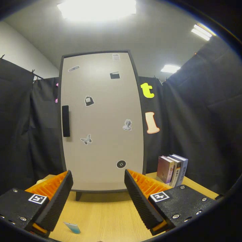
The real-world distance between the spot at (x=151, y=161) and the closed cabinet at pixel (x=101, y=121) is approximately 105.1 centimetres.
The distance of the spot at (x=40, y=169) from the spot at (x=133, y=70) is about 142.2 centimetres.
The camera depth at the closed cabinet at pixel (x=101, y=121) is 44.7 centimetres.
